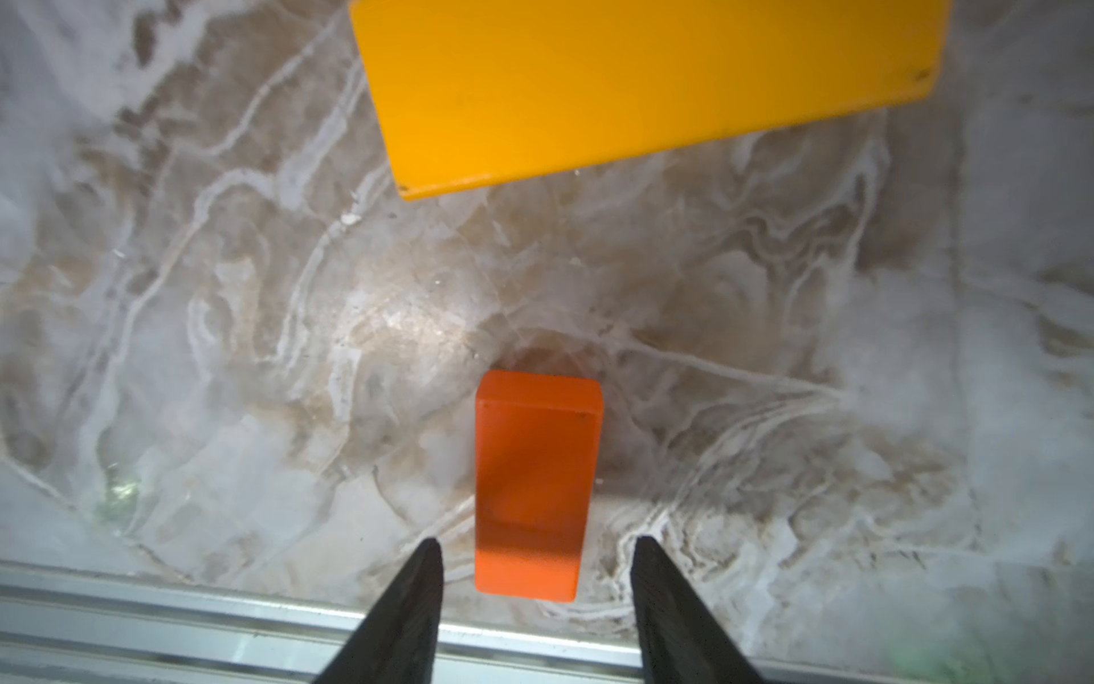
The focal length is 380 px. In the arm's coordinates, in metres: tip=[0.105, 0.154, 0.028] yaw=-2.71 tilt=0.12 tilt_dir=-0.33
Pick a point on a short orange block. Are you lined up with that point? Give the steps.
Short orange block: pixel (536, 479)
Going straight down, the gripper lands at: (543, 540)
Error right in the image ≈ -0.001 m
Error up in the image ≈ 0.018 m
Image right, in the arm's axes = (cos(yaw), sin(yaw)) = (cos(-2.71), sin(-2.71)) = (-0.908, -0.418)
Image up, in the arm's axes = (-sin(yaw), cos(yaw)) = (0.418, -0.908)
Move = error right * image right + error up * image up = -0.001 * (-0.908, -0.418) + 0.018 * (0.418, -0.908) = (0.008, -0.016) m
New position = tip + move = (0.105, 0.154) + (0.008, -0.016) = (0.113, 0.138) m
Distance to move = sqrt(0.008^2 + (-0.016)^2) = 0.018 m
Lined up (within 0.02 m)? 0.018 < 0.02, so yes
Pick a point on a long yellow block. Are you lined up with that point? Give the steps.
Long yellow block: pixel (639, 89)
Going straight down, the gripper lands at: (543, 540)
Error right in the image ≈ 0.015 m
Error up in the image ≈ 0.094 m
Image right, in the arm's axes = (cos(yaw), sin(yaw)) = (cos(-2.71), sin(-2.71)) = (-0.908, -0.418)
Image up, in the arm's axes = (-sin(yaw), cos(yaw)) = (0.418, -0.908)
Move = error right * image right + error up * image up = 0.015 * (-0.908, -0.418) + 0.094 * (0.418, -0.908) = (0.026, -0.092) m
New position = tip + move = (0.105, 0.154) + (0.026, -0.092) = (0.131, 0.062) m
Distance to move = sqrt(0.026^2 + (-0.092)^2) = 0.096 m
Lined up (within 0.02 m)? 0.096 >= 0.02, so no
